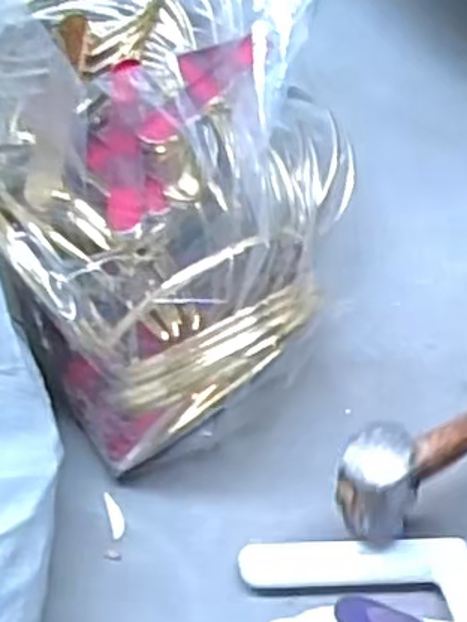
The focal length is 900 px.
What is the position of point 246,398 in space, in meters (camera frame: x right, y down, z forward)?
(0.009, 0.058, 0.595)

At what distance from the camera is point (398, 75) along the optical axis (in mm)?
696

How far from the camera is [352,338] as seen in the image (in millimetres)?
624

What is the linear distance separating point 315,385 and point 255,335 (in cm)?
11.8

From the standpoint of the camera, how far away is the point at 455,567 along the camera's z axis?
0.546m

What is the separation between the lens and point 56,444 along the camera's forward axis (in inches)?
20.47

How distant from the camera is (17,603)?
0.468m

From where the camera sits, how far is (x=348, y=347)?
2.042 feet

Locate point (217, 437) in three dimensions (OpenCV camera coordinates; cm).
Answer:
(-1.0, 8.4, 59.8)

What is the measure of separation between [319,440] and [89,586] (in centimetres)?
17.7

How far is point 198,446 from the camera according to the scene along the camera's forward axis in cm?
59.8

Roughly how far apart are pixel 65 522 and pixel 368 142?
13.67 inches

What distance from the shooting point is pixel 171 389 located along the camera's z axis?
50.7cm

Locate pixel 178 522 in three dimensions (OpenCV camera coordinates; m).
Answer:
(-0.036, 0.140, 0.594)

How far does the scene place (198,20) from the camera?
695mm
